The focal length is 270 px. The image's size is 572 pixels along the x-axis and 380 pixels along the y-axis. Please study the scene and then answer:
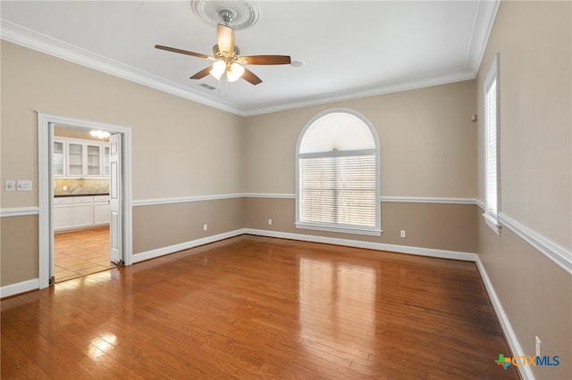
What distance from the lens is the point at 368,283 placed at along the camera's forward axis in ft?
11.3

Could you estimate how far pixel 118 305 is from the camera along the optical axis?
2.85 m

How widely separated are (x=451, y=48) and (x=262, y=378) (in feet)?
14.0

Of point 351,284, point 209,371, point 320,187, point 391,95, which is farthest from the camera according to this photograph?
point 320,187

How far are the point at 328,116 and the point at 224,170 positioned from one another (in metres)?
2.60

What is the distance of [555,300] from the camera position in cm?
129

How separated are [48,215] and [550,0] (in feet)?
16.3

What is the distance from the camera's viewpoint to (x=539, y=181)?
1476 mm

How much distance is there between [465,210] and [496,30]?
8.71 feet

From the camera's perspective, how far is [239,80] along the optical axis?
460cm

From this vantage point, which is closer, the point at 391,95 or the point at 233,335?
the point at 233,335

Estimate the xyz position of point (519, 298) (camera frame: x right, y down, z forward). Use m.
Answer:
(1.64, 0.76, 1.86)

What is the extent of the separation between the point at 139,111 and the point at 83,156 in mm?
4615

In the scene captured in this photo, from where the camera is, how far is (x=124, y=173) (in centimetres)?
416

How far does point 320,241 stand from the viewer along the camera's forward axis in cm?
563

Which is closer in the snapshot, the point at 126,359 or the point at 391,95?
the point at 126,359

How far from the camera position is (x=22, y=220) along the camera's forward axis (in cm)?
316

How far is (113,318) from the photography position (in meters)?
2.56

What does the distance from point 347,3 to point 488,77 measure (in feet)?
5.73

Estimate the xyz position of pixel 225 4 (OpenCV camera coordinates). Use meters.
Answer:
(-0.59, -1.81, 2.58)

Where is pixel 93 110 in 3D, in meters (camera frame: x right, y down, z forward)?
(-2.74, -1.14, 3.77)

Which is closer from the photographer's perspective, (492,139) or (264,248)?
(492,139)

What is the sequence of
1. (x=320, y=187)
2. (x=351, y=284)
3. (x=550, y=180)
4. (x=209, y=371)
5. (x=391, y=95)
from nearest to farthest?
(x=550, y=180) → (x=209, y=371) → (x=351, y=284) → (x=391, y=95) → (x=320, y=187)
